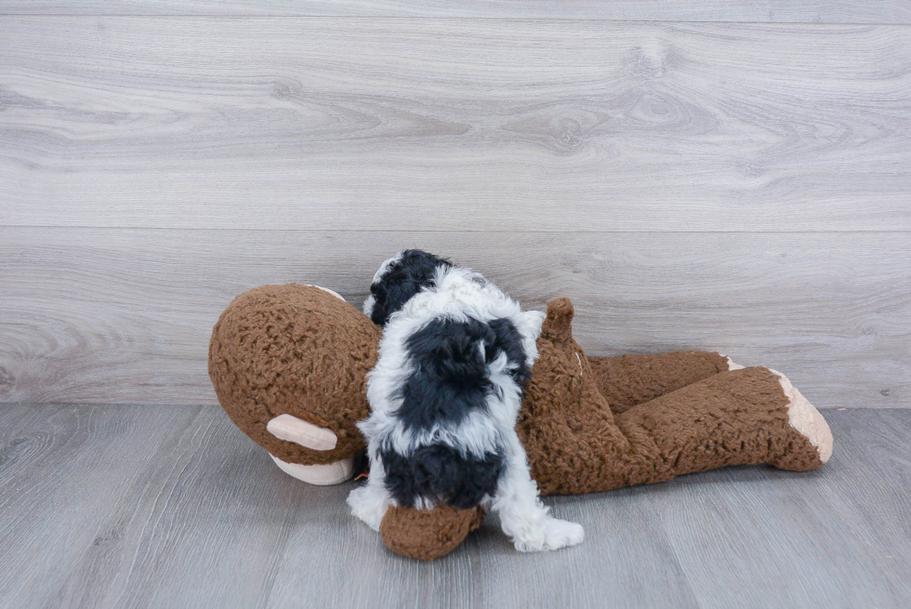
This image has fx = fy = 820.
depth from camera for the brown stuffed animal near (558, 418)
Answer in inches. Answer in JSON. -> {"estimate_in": 31.4}
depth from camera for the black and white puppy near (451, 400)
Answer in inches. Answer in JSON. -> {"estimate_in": 28.2}
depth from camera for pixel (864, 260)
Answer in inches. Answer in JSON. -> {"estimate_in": 37.0}
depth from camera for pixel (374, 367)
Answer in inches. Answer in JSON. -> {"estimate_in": 30.3}
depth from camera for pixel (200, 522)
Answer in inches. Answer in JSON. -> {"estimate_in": 30.9}
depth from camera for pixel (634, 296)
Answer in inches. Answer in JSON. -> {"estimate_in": 37.3}
